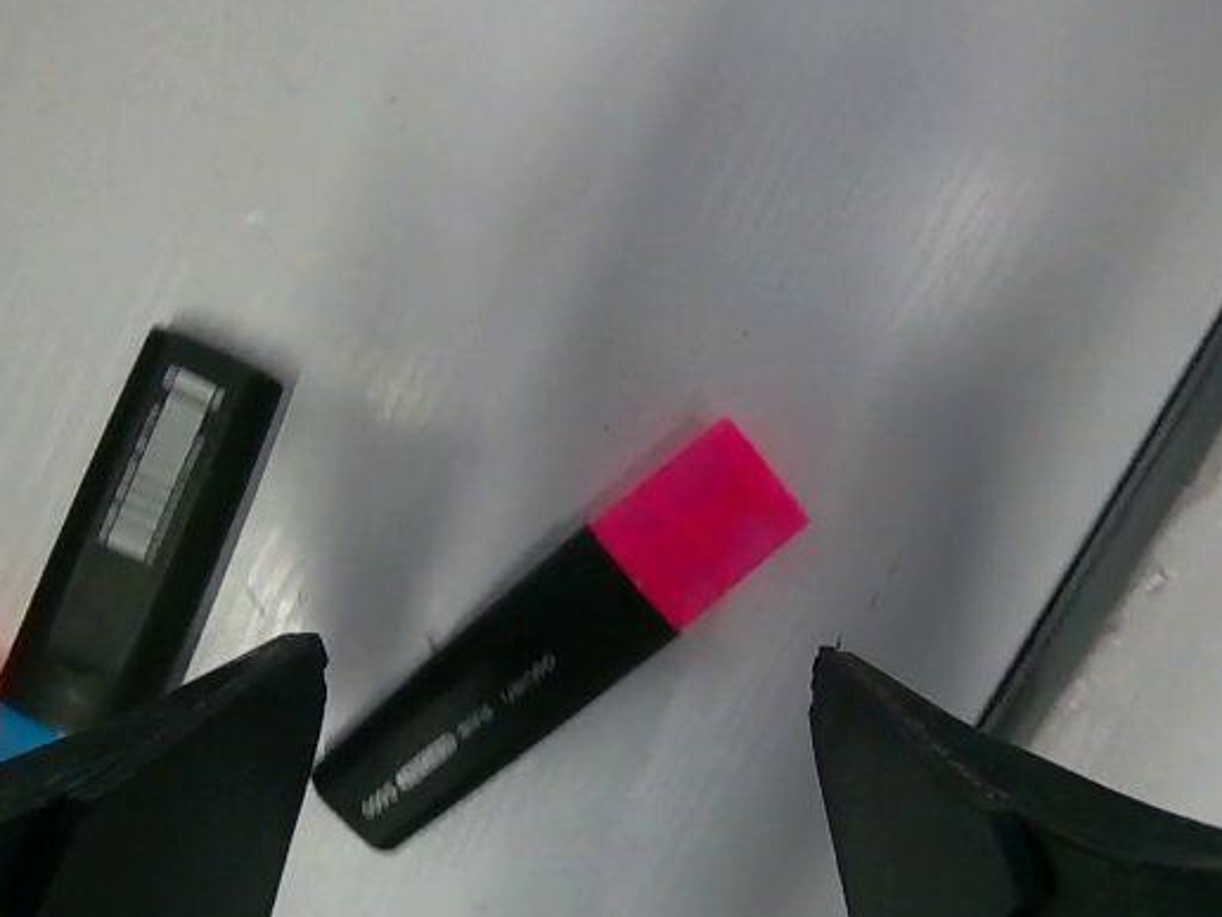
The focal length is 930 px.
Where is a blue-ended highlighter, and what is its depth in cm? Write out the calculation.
Location: (103, 648)
Opposite edges: (58, 543), (204, 604)
Apparent size = √((204 − 58)² + (604 − 543)²) = 158 px
Physical size ≈ 2.6 cm
Depth = focal length × physical size / apparent size = 930 × 2.6 / 158 = 15.3 cm
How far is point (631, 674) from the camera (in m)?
0.187
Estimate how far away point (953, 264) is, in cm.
17.5
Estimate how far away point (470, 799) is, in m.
0.190
